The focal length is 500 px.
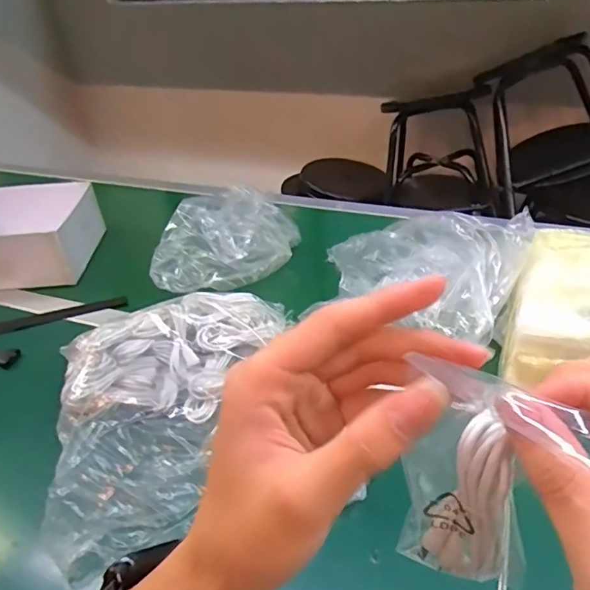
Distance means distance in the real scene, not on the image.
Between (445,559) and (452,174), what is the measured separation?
145.5cm

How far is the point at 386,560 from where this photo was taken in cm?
40.5

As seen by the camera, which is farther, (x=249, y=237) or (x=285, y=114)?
(x=285, y=114)

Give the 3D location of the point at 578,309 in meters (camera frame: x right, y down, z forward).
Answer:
(0.285, 0.015, 0.493)

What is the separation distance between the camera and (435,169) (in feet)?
5.091

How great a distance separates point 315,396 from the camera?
0.211 metres

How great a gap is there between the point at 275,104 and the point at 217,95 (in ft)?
0.706

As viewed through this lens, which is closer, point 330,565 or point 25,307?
point 330,565

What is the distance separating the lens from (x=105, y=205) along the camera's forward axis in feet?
3.916

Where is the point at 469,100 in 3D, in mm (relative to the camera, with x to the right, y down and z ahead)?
(492, -545, 1419)

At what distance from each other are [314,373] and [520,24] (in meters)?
1.997

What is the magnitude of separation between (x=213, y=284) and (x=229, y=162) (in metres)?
1.292

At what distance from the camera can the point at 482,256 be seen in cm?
54.5

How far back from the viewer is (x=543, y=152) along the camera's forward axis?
1526 millimetres

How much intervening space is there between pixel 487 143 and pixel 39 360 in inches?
51.58

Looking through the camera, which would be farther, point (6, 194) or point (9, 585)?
point (6, 194)

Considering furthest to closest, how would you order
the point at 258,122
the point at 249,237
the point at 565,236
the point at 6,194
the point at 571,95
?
the point at 258,122
the point at 571,95
the point at 6,194
the point at 249,237
the point at 565,236

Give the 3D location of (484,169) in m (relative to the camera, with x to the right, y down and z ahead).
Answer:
(0.561, -0.372, 1.482)

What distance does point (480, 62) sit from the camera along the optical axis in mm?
1909

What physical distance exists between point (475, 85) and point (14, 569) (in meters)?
1.471

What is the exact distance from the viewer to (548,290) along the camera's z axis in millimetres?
525

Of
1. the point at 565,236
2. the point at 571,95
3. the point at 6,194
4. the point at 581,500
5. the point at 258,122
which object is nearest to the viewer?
the point at 581,500

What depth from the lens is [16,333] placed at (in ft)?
2.355
